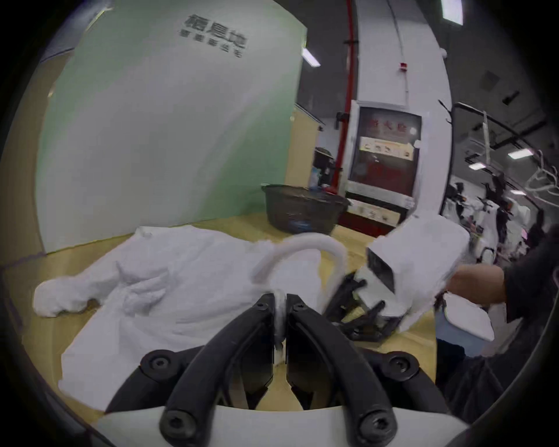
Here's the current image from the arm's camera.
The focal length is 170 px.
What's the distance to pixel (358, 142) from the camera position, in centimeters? 119.0 centimeters
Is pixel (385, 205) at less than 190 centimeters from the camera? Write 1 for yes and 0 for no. 1
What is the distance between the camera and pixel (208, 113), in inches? 19.2 inches
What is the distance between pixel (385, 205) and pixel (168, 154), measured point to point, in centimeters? 142.8 centimeters
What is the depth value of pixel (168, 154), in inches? 17.2 inches
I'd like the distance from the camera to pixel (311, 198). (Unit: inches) 20.3 inches
